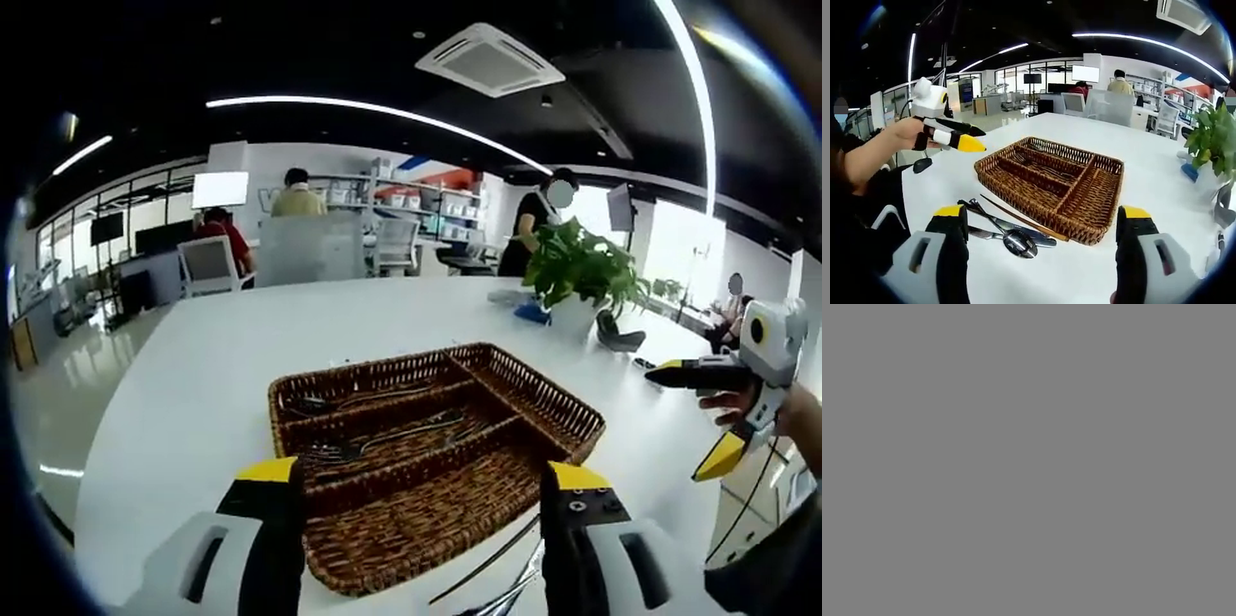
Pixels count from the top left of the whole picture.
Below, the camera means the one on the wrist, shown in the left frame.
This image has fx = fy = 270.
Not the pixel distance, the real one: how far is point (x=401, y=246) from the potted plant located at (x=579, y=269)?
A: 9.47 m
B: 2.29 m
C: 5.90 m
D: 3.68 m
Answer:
B
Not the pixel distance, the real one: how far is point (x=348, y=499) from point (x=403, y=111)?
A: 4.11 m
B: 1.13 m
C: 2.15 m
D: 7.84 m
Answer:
A
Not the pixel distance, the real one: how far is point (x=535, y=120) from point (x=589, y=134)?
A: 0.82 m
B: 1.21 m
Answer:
A
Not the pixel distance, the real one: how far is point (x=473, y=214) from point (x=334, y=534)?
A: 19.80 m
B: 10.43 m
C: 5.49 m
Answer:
C
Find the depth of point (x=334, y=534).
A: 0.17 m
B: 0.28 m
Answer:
A
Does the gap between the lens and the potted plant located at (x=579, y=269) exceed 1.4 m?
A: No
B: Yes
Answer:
A
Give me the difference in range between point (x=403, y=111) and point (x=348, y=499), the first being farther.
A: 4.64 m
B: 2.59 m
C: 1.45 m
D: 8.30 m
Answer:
B
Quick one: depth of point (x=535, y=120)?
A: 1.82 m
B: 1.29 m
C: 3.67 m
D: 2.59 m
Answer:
D
